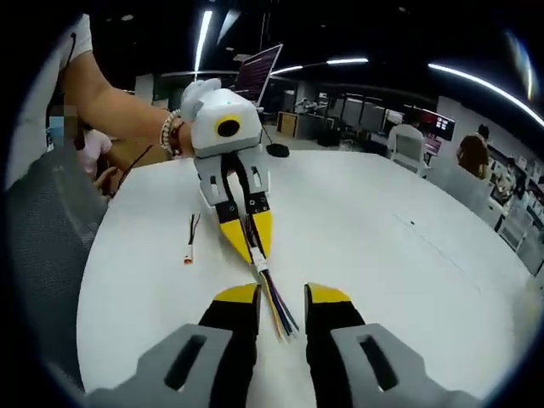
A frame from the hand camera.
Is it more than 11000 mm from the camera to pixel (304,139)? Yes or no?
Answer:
no
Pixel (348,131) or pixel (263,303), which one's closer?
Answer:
pixel (263,303)
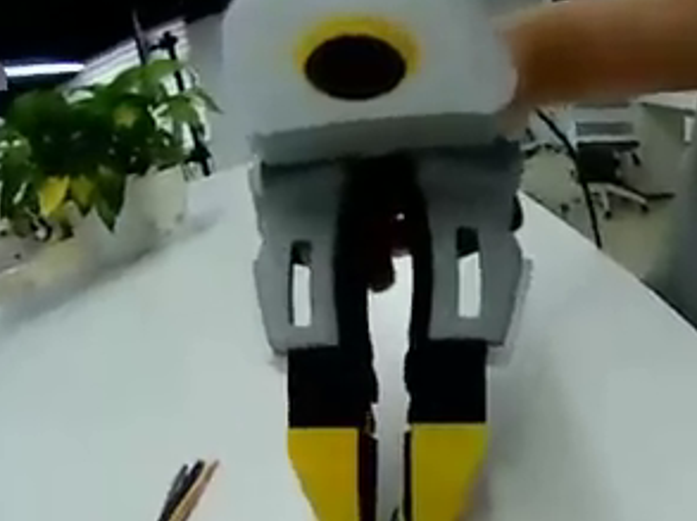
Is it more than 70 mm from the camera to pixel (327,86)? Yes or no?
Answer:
yes
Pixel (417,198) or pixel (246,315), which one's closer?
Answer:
pixel (417,198)
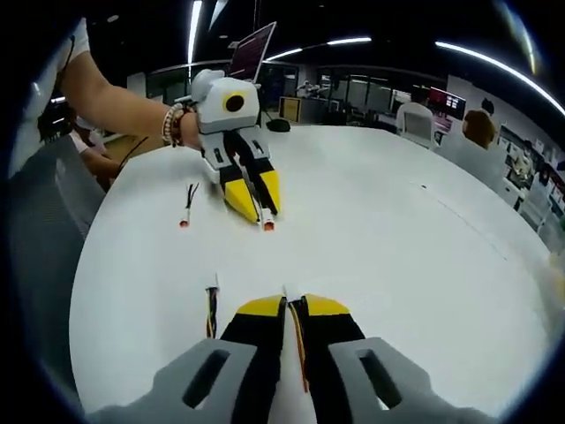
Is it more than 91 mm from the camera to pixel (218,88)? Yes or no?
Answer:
yes
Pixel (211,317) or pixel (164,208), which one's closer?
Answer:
pixel (211,317)
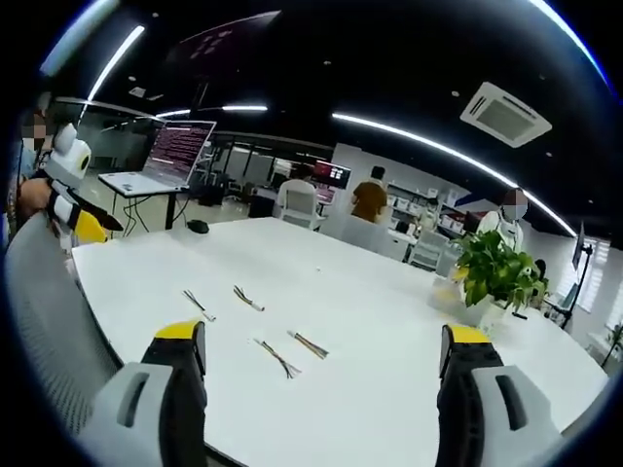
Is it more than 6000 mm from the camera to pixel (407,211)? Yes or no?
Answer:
no
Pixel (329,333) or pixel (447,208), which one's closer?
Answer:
pixel (329,333)
